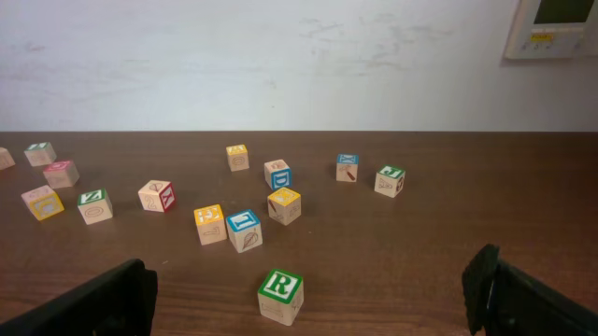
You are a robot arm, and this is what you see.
the green-topped cube at (281, 289) lateral side vs the fingertips: left
the green-topped cube at (281, 289) vert. offset from the gripper's centerline, wrist cam: down 129 mm
end effector approach offset of the green-topped cube at (281, 289): 117 mm
